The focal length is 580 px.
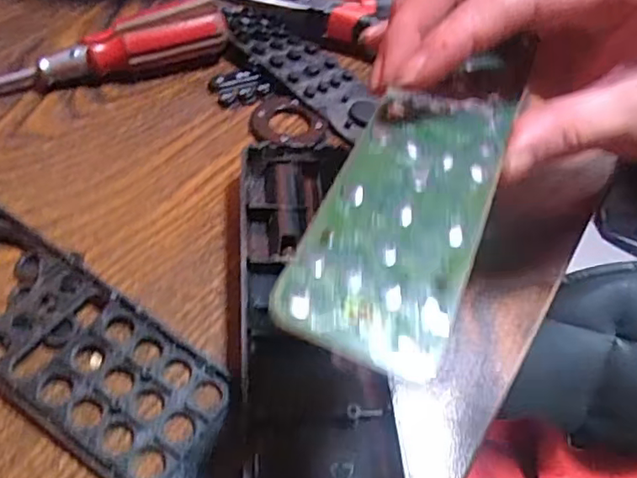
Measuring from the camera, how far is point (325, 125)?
25.9 cm

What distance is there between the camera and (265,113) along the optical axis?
0.857 ft

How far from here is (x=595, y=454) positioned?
0.466 meters

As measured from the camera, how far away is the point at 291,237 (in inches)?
8.18

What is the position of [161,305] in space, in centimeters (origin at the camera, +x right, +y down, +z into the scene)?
(-5.3, 2.2, 19.7)

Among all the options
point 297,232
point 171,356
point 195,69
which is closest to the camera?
point 171,356

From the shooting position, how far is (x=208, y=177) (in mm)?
235

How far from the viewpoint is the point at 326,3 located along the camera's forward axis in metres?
0.297

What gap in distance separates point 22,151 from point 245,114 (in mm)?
93

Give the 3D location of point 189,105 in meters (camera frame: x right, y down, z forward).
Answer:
(-0.058, -0.060, 0.260)

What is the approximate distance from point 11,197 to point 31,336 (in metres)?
0.064

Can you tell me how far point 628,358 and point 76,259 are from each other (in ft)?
1.389

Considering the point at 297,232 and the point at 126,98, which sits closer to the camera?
the point at 297,232

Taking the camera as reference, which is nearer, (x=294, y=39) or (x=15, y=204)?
(x=15, y=204)

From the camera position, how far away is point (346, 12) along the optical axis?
290 mm

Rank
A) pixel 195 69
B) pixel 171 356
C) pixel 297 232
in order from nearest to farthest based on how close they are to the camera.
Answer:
1. pixel 171 356
2. pixel 297 232
3. pixel 195 69

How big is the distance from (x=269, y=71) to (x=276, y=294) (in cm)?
16.9

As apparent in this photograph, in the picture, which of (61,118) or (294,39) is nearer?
(61,118)

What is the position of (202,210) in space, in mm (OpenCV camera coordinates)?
(-45, -11, 225)

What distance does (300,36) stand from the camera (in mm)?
297

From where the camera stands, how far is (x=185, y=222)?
21.9cm

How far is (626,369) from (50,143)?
0.437m

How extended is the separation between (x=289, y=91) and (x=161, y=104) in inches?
2.29
